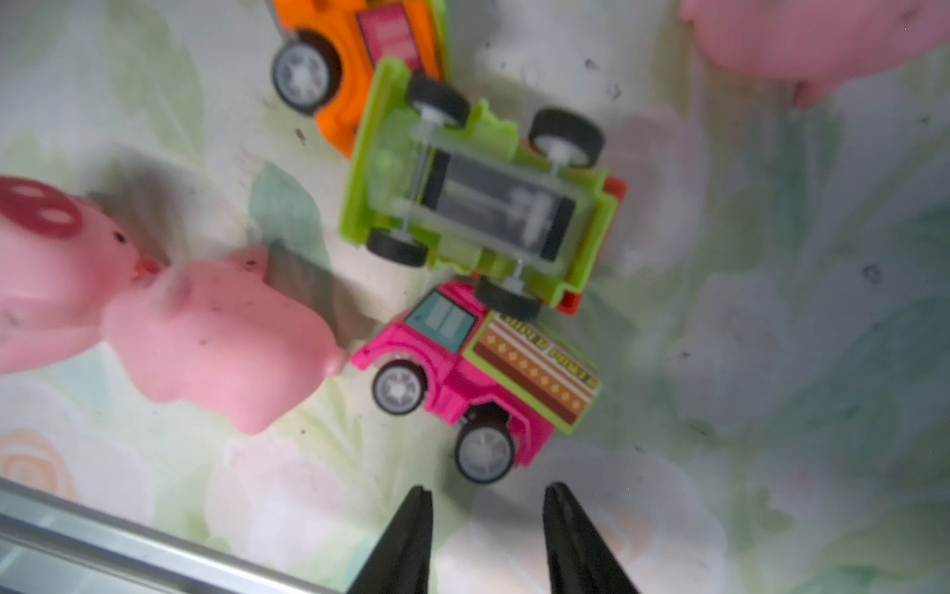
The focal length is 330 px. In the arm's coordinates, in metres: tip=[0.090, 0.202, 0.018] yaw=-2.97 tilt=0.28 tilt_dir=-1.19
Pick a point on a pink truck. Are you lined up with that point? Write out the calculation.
Pink truck: at (477, 380)
Going straight down, the gripper lands at: (481, 475)
Offset right in the picture ~ 0.000 m
Offset up in the picture ~ 0.037 m
Picture right, in the arm's axes = (cos(yaw), sin(yaw)) = (cos(-2.97), sin(-2.97)) = (-0.985, -0.171)
Picture up, in the arm's axes = (-sin(yaw), cos(yaw)) = (0.171, -0.985)
Move = offset right * picture right + offset up * picture up = 0.000 * (-0.985, -0.171) + 0.037 * (0.171, -0.985) = (0.006, -0.036) m
Target = tip + move = (0.090, 0.202) + (0.006, -0.036) = (0.096, 0.166) m
Distance to move = sqrt(0.006**2 + (-0.036)**2) = 0.036 m
Lined up (within 0.02 m)? 0.036 >= 0.02, so no
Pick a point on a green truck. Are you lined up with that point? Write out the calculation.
Green truck: at (477, 201)
Going straight down, the gripper lands at: (481, 475)
Offset right in the picture ~ 0.000 m
Offset up in the picture ~ 0.073 m
Picture right, in the arm's axes = (cos(yaw), sin(yaw)) = (cos(-2.97), sin(-2.97)) = (-0.985, -0.171)
Picture up, in the arm's axes = (-sin(yaw), cos(yaw)) = (0.171, -0.985)
Move = offset right * picture right + offset up * picture up = 0.000 * (-0.985, -0.171) + 0.073 * (0.171, -0.985) = (0.012, -0.072) m
Target = tip + move = (0.090, 0.202) + (0.012, -0.072) = (0.102, 0.130) m
Distance to move = sqrt(0.012**2 + (-0.072)**2) = 0.073 m
Lined up (within 0.02 m)? 0.073 >= 0.02, so no
